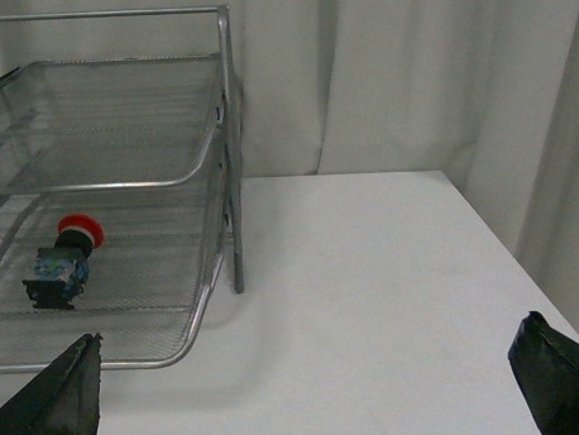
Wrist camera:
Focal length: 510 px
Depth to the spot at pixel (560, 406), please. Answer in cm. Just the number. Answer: 9.0
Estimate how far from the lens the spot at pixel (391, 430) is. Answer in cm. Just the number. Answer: 38.6
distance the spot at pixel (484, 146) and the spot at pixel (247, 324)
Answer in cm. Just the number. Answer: 44.0
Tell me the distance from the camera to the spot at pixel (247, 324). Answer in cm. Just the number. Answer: 47.8
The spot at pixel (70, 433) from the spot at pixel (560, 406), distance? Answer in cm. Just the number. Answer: 8.4
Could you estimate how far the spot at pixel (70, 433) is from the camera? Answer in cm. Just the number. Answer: 8.1
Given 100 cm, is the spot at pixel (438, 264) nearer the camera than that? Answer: yes
